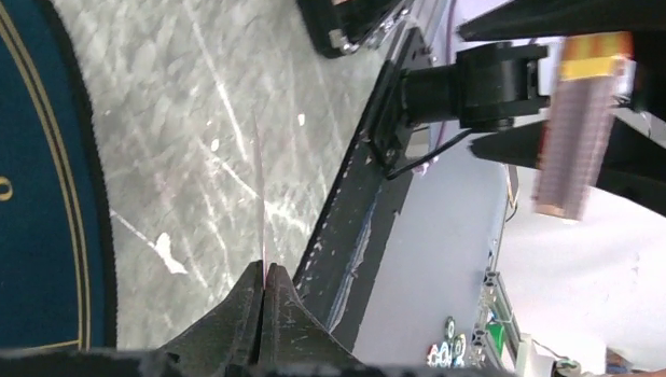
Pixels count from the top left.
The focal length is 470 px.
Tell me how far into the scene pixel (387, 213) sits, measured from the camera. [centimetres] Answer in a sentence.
I'd estimate 53.5 cm.

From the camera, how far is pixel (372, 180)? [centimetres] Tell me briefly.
Roughly 51.2 cm.

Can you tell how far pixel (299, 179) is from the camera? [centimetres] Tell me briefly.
Looks like 40.2 cm.

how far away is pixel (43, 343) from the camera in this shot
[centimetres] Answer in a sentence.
It's about 21.0 cm away.

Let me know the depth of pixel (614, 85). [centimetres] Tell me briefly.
17.1 cm, roughly.

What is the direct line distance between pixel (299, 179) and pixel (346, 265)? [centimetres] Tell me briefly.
Around 11.2 cm.

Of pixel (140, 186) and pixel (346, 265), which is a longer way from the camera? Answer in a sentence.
Pixel (346, 265) is the more distant one.

